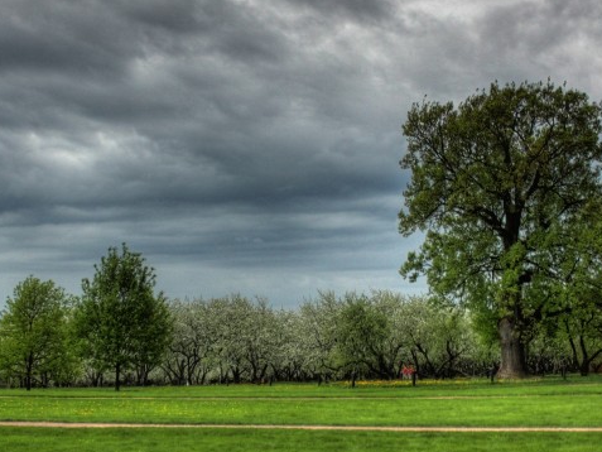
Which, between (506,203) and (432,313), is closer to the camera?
(506,203)

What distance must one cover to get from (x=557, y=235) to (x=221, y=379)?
41400 millimetres

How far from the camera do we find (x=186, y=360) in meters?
75.9

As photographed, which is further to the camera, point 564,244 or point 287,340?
point 287,340

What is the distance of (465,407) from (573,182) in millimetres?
23487

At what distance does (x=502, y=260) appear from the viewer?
4608 cm

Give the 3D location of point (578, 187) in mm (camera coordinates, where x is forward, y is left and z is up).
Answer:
(47419, -16360, 2212)

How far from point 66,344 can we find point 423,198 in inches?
964

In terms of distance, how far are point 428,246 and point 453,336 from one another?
2241cm

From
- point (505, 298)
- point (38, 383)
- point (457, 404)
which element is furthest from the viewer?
point (38, 383)

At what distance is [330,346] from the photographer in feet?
232

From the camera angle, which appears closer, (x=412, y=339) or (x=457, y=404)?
(x=457, y=404)

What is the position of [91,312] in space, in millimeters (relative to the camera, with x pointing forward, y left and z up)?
(49195, 13191, -5472)

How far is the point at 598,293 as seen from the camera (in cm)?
4491

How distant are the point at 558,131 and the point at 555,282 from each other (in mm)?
8697

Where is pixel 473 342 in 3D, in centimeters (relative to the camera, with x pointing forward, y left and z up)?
(7068, -1540, -1048)

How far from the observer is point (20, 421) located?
24.8 m

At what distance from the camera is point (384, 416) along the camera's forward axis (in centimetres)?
2555

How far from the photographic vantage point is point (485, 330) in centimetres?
5049

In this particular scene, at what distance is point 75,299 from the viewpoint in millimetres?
52225

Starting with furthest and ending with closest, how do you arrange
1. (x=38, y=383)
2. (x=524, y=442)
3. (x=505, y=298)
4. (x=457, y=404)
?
(x=38, y=383)
(x=505, y=298)
(x=457, y=404)
(x=524, y=442)

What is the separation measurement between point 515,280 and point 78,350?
26.9 metres

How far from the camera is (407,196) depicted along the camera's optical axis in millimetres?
50210
